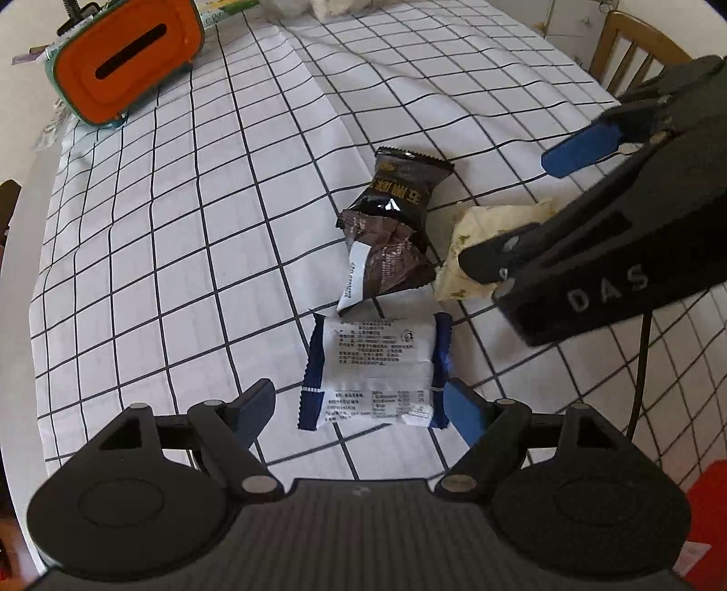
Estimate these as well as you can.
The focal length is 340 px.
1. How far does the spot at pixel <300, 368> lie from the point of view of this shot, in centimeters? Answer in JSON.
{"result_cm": 19.0}
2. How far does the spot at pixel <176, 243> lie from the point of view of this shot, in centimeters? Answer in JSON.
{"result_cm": 22.6}
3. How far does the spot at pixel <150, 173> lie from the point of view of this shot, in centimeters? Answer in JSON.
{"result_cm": 25.8}
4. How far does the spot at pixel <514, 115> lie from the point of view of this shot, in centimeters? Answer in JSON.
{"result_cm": 25.4}
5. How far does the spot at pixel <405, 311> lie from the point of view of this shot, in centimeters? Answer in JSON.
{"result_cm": 19.8}
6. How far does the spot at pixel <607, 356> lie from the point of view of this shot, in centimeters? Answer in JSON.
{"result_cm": 17.7}
